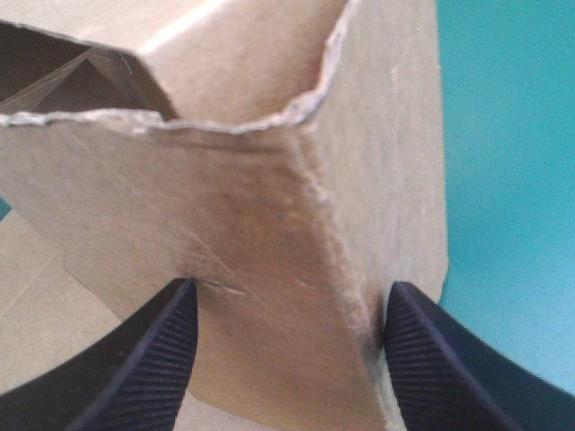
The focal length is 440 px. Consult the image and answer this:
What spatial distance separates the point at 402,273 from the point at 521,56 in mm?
213

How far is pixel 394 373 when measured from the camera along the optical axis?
11.2cm

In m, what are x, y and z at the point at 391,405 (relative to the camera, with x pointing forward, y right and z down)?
(0.141, 0.033, 0.066)

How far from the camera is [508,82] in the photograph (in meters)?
0.276

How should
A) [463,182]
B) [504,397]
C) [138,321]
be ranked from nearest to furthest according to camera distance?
[504,397]
[138,321]
[463,182]

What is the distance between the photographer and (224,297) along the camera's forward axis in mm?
122

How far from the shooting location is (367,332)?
0.109 meters

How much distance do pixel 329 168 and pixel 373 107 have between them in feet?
0.087

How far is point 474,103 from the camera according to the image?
277mm

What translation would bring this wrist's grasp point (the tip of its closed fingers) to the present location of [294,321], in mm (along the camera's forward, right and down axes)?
(-9, 1, 0)

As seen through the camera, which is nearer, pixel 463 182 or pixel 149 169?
pixel 149 169

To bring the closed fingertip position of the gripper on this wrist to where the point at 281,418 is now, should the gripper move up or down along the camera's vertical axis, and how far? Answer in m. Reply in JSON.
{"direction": "down", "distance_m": 0.069}

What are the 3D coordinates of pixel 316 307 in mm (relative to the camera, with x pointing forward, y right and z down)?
(102, 7, 26)

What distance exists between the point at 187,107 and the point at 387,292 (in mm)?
75

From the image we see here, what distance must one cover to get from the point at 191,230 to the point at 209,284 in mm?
25

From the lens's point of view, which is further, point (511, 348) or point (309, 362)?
point (511, 348)

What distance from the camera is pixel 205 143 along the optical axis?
0.075 metres

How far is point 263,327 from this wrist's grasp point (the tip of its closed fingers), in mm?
10

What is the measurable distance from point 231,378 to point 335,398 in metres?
0.058

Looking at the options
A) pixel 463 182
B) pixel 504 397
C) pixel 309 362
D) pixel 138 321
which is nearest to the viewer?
pixel 504 397

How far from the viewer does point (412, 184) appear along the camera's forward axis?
138 mm

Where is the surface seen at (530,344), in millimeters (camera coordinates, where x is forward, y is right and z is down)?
(206, 112, 69)

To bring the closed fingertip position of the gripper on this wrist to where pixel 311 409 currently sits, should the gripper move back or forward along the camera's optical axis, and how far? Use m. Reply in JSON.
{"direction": "forward", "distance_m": 0.045}

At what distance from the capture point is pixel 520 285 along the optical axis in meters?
0.219

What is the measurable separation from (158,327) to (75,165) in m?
0.042

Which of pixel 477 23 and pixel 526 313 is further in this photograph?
pixel 477 23

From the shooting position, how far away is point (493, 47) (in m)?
0.293
